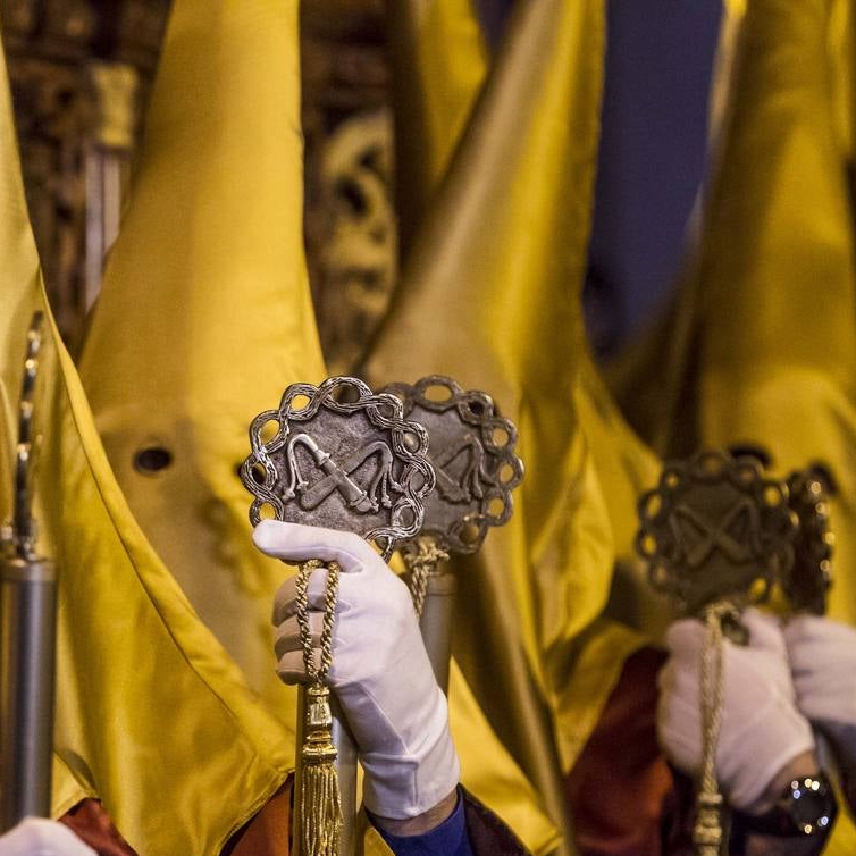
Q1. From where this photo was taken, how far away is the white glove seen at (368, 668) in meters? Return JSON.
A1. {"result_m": 1.62}

